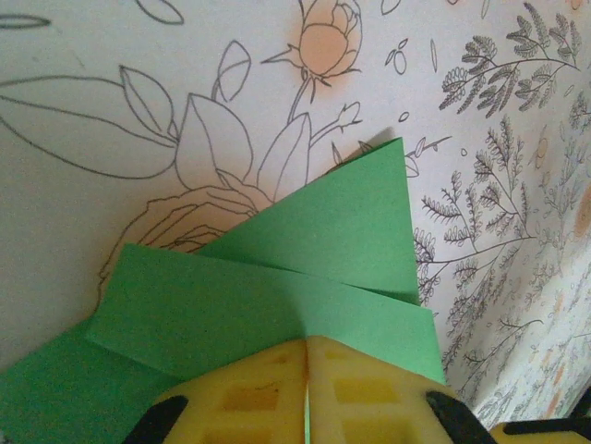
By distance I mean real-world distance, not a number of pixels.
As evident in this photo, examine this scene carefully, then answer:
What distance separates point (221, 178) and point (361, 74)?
42 millimetres

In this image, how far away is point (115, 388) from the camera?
66mm

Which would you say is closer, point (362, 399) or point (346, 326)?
point (362, 399)

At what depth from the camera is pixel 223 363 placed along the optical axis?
2.98 inches

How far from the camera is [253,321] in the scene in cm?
7.9

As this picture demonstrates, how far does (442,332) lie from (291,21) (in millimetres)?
126

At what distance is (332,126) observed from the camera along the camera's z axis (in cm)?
8.1

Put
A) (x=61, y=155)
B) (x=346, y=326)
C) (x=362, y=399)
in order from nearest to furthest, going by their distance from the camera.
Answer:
1. (x=61, y=155)
2. (x=362, y=399)
3. (x=346, y=326)

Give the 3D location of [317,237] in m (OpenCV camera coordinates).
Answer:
(0.004, 0.003, 0.085)

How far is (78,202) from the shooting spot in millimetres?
54

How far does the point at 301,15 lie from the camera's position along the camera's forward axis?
7.0cm

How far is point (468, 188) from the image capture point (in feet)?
0.418

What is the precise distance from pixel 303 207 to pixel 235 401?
0.136ft

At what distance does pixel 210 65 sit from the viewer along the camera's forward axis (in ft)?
0.201

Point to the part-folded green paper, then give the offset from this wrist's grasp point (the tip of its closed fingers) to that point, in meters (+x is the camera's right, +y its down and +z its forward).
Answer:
(278,278), offset (-0.006, -0.022, -0.013)

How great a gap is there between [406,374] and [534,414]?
301mm

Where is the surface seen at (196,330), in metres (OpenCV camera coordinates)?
(-0.020, 0.021, 0.071)

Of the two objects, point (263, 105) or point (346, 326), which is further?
point (346, 326)
